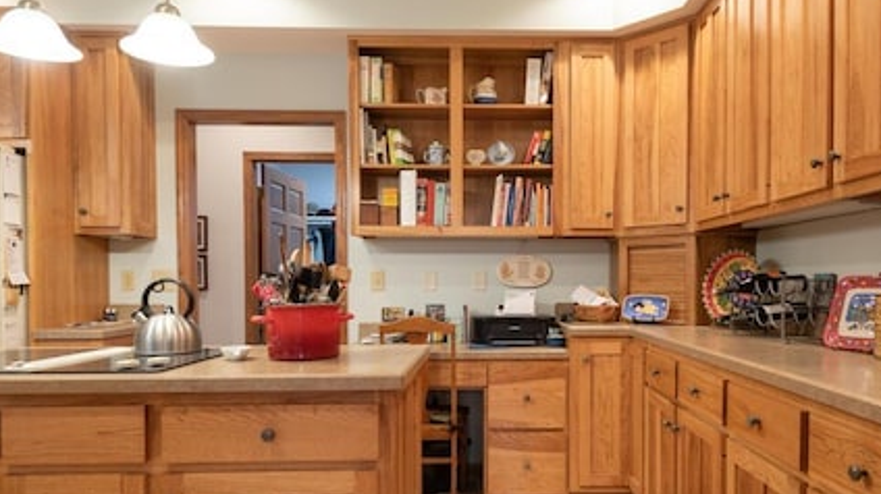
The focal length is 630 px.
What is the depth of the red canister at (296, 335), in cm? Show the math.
Edges: (253, 320), (349, 320)
Actual span ≈ 27.2 cm
Span in pixels = 349 − 253 = 96 px
Depth = focal length × actual span / span in pixels = 630 × 27.2 / 96 = 178.5 cm
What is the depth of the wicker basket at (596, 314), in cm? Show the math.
Edges: (573, 314), (619, 314)
Actual span ≈ 24.6 cm
Span in pixels = 619 − 573 = 46 px
Depth = focal length × actual span / span in pixels = 630 × 24.6 / 46 = 336.9 cm
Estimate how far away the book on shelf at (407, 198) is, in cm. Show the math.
Edges: (407, 169), (407, 227)
Actual span ≈ 31.5 cm
Span in pixels = 227 − 169 = 58 px
Depth = focal length × actual span / span in pixels = 630 × 31.5 / 58 = 342.2 cm
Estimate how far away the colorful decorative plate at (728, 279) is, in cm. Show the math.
Edges: (748, 252), (709, 319)
Actual span ≈ 38.9 cm
Span in pixels = √((748 − 709)² + (319 − 252)²) = 78 px
Depth = focal length × actual span / span in pixels = 630 × 38.9 / 78 = 314.2 cm
